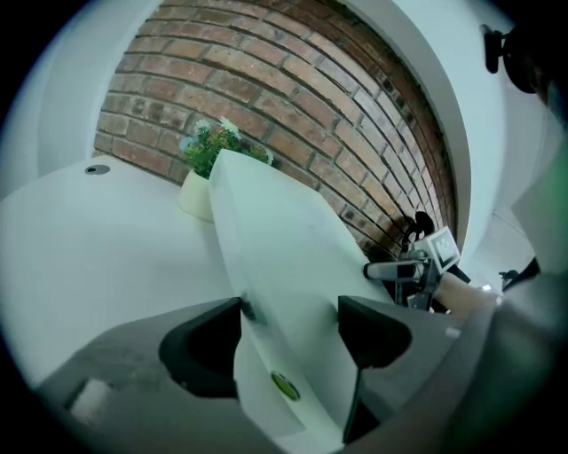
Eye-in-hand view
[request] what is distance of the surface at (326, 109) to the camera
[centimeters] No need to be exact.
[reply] 25 centimeters
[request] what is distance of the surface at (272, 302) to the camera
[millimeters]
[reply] 68 millimeters
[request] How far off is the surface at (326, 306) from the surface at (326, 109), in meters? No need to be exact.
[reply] 0.39 meters
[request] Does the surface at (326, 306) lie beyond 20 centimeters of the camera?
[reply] nope
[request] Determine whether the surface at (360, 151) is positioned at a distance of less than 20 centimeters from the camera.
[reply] nope
